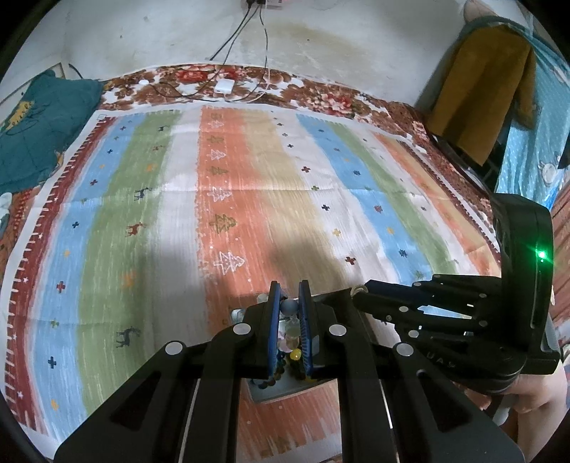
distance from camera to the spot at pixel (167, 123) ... 0.471 m
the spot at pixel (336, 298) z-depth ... 0.240 m
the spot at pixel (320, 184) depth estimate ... 0.454 m
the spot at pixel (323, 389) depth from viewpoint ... 0.207 m
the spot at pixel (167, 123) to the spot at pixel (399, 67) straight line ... 1.235 m
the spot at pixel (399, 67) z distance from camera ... 0.865 m
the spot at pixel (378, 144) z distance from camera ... 0.736 m
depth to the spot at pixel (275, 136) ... 0.543 m
